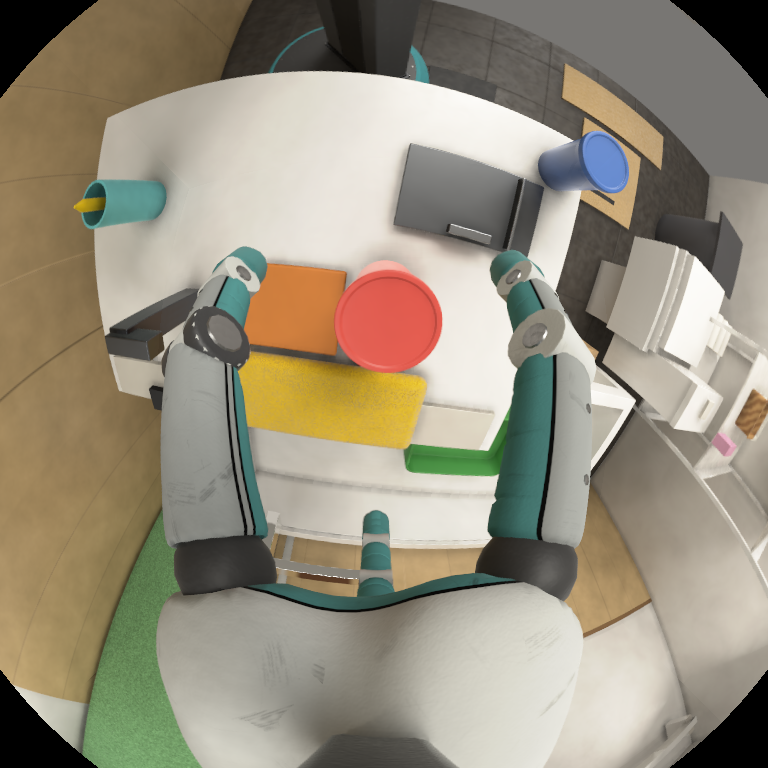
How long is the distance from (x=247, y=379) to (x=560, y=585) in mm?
466

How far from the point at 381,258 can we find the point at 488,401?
1.009 ft

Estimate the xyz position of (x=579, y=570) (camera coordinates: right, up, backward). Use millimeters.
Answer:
(1228, -1172, -1248)

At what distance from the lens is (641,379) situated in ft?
2.719

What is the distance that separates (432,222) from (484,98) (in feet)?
3.714

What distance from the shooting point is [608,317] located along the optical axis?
3.531 feet

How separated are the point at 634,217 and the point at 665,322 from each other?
2.574ft

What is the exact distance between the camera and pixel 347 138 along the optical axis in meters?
0.282

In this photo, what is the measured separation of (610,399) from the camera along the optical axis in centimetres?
81.5

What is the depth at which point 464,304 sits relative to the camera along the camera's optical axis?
1.336 ft

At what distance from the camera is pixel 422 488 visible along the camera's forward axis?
4.736 feet

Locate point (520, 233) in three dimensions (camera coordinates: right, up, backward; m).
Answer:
(0.194, 0.213, -0.339)

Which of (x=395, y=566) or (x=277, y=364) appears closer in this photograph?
(x=277, y=364)

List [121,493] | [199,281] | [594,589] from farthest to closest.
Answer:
[594,589] → [121,493] → [199,281]

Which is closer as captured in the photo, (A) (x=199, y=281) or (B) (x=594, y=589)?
(A) (x=199, y=281)

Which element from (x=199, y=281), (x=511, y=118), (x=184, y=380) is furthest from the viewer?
(x=199, y=281)

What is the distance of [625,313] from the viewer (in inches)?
35.22

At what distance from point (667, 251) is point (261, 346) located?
4.490 feet

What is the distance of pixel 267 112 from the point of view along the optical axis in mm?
249

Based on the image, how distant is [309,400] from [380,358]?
0.224 m

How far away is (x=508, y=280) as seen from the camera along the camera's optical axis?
8.5 centimetres

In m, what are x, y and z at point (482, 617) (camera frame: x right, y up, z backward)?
(0.011, -0.027, -0.024)
